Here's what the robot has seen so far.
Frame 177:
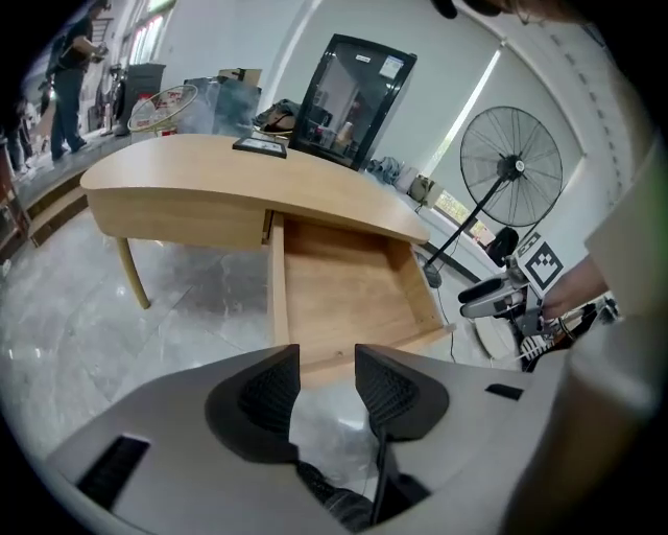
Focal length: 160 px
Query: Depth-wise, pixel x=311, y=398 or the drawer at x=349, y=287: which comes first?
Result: The drawer at x=349, y=287.
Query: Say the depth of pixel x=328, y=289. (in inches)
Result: 11.9 inches.
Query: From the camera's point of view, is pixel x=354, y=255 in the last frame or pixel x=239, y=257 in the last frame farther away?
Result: Pixel x=239, y=257 in the last frame.
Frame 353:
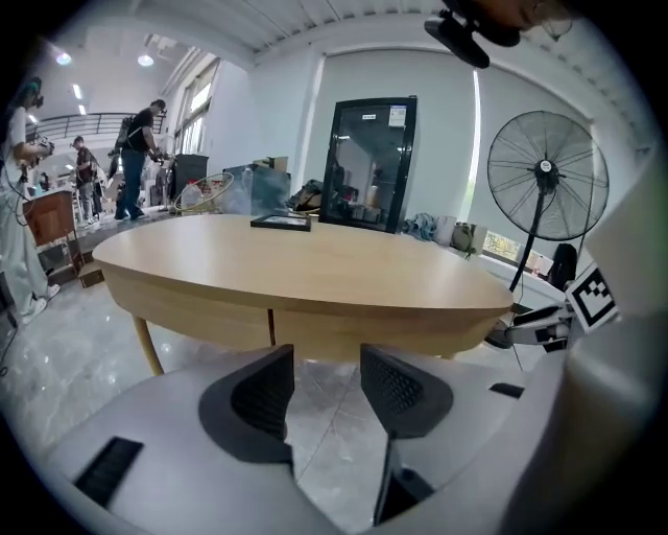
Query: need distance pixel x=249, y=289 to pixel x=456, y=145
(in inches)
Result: 74.9 inches.
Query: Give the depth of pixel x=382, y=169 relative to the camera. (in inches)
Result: 22.9 inches.
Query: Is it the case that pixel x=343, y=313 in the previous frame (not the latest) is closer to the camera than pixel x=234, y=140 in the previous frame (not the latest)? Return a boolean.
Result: True
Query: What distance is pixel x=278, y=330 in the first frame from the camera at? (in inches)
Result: 6.6 inches.
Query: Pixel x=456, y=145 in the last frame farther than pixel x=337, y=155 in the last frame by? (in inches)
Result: 14.6 inches.
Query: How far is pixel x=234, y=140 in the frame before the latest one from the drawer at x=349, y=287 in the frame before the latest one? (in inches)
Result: 23.9 inches.
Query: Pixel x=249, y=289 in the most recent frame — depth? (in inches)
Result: 5.0 inches.
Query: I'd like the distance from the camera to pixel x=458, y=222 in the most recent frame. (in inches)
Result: 47.7 inches.
